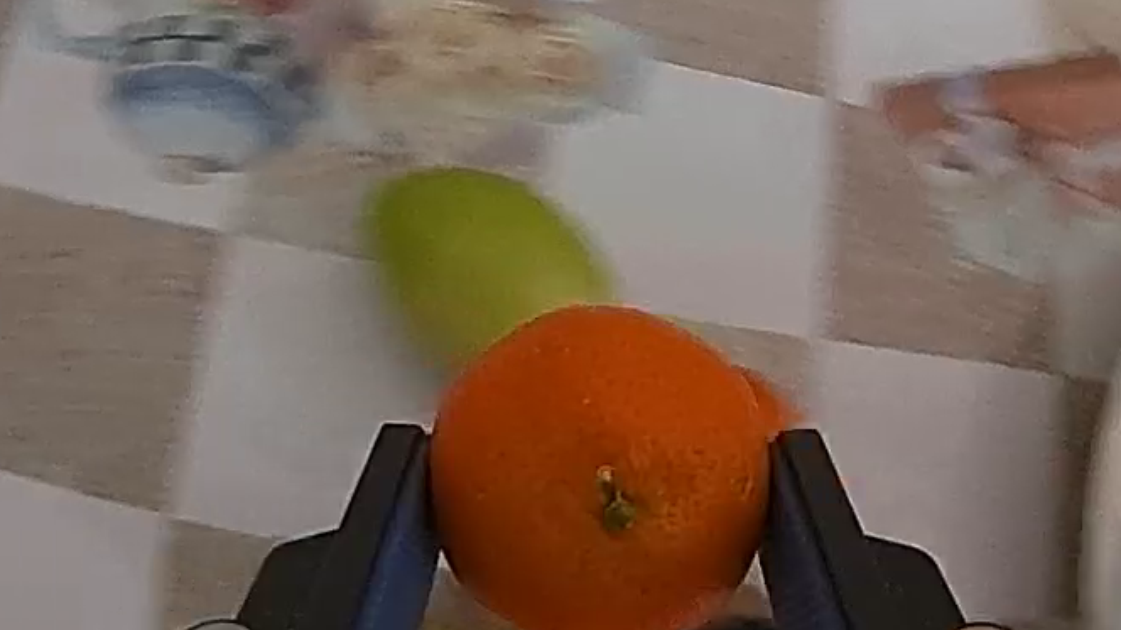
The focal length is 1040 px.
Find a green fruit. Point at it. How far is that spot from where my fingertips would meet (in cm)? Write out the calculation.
Where the fingertips would meet: pixel (584, 450), depth ≈ 13.1 cm
Green fruit: pixel (470, 252), depth ≈ 18.8 cm
Forward = object depth − fingertip depth = 18.8 − 13.1 = 5.7 cm
Right of the fingertips ≈ -2.1 cm
Down from the fingertips ≈ -2.2 cm
Total distance = √(forward² + right² + down²) = √(5.7² + (-2.1)² + (-2.2)²) = 6.5 cm
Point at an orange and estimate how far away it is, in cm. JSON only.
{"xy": [601, 441], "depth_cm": 10.0}
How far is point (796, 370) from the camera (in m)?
0.225
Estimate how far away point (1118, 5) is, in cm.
28.4
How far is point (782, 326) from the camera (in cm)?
22.9
